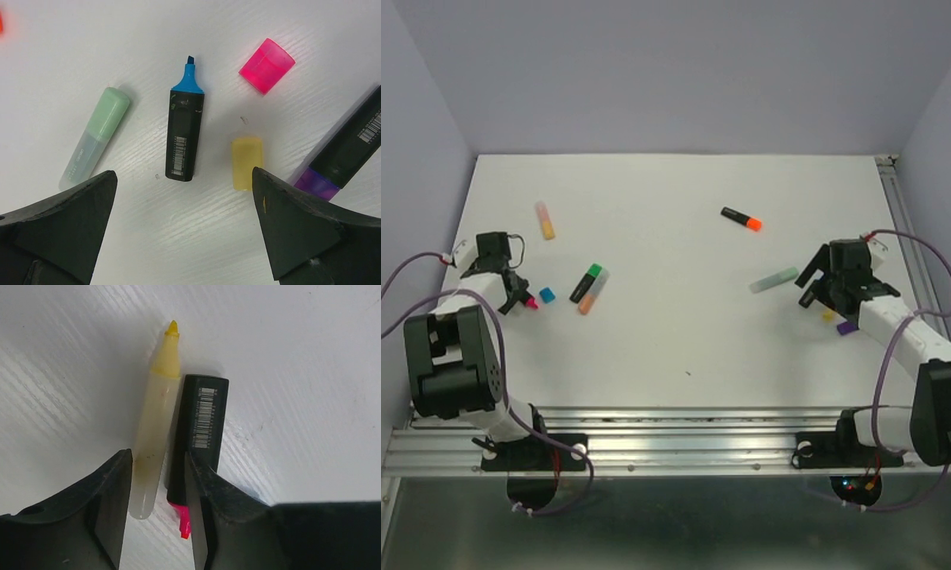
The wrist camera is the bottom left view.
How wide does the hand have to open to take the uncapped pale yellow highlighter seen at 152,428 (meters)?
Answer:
Maybe 0.017 m.
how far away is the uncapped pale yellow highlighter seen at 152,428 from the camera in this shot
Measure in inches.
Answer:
I'd say 5.9 in.
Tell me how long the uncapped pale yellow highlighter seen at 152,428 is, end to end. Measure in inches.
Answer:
4.3 in, roughly.
